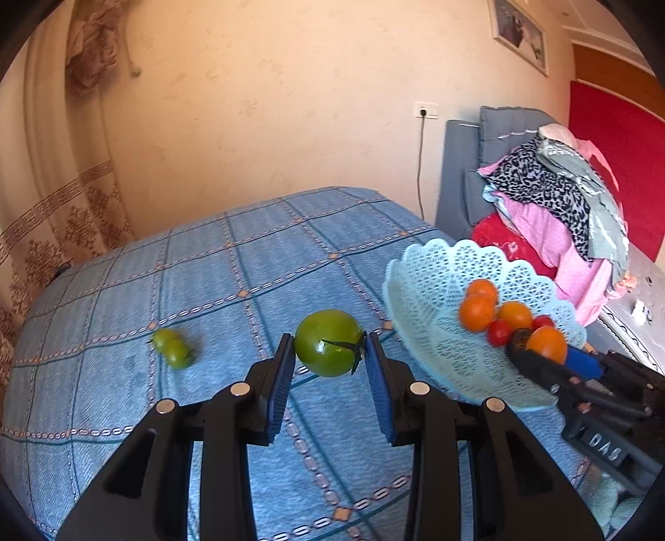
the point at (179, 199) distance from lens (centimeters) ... 92.8
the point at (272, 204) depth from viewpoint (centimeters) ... 51.5
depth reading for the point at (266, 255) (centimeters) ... 35.8
